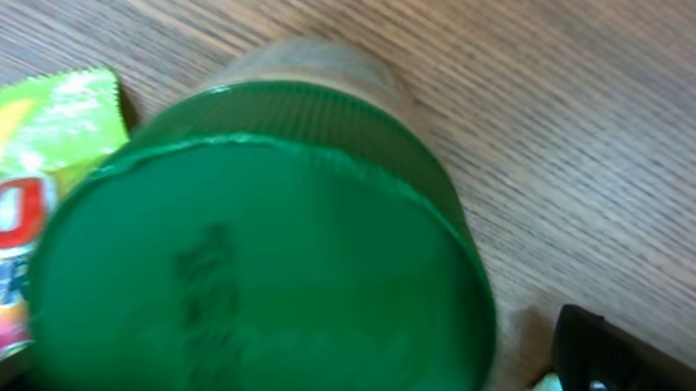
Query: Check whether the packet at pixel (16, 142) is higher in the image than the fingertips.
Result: yes
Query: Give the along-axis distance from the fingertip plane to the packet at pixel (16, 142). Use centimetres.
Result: about 4.5 centimeters
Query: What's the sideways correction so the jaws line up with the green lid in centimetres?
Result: left by 1.1 centimeters
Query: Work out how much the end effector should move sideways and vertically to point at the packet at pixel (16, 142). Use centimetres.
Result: left by 9.7 centimeters; up by 2.5 centimeters
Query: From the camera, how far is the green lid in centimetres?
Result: about 5.6 centimeters
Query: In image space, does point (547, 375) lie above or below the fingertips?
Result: below
